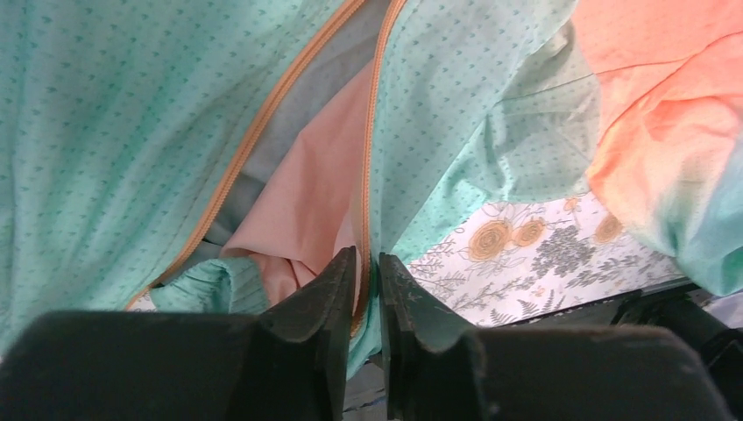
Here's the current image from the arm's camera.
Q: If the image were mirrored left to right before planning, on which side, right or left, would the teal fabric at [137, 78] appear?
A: Right
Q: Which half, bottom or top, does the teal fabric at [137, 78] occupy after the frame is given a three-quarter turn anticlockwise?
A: Top
